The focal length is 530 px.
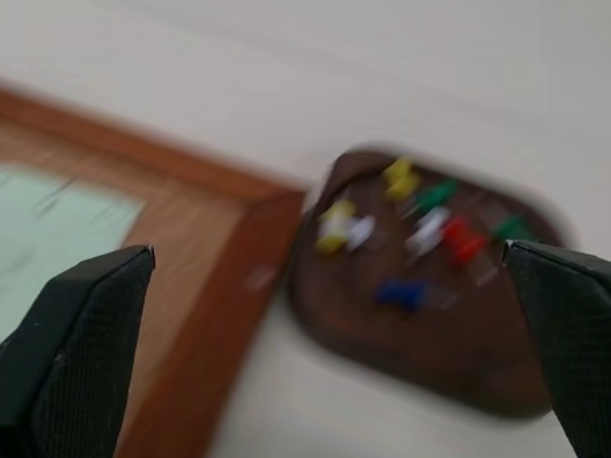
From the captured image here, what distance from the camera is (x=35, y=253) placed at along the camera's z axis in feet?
0.500

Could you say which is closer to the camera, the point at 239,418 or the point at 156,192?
the point at 239,418

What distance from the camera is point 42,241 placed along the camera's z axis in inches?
6.12

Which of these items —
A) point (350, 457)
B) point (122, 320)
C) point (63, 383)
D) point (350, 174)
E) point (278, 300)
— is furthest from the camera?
point (350, 174)

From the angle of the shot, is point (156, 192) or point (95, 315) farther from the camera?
point (156, 192)

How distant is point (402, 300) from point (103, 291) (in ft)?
0.375

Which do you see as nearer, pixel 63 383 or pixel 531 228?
pixel 63 383

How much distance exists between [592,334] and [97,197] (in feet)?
0.477

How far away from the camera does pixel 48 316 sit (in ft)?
0.222

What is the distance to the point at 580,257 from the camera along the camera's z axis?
0.089m

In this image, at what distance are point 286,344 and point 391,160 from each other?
90mm

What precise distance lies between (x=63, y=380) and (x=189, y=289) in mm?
93

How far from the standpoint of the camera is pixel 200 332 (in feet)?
0.479

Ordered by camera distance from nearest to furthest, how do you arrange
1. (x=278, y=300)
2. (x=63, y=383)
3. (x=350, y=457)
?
(x=63, y=383) → (x=350, y=457) → (x=278, y=300)

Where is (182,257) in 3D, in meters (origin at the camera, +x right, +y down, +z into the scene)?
(-0.038, 0.009, 0.162)

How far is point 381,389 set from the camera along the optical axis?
0.162 m

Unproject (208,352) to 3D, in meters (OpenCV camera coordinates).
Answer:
(-0.026, 0.033, 0.142)

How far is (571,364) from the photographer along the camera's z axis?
8.4cm

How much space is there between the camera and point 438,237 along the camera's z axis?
19.2 cm

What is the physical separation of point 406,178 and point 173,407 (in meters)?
0.123

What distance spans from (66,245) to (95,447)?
0.321 feet

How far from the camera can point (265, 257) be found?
16.6 centimetres

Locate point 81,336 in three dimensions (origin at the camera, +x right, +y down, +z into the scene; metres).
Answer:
(-0.029, 0.014, 0.067)
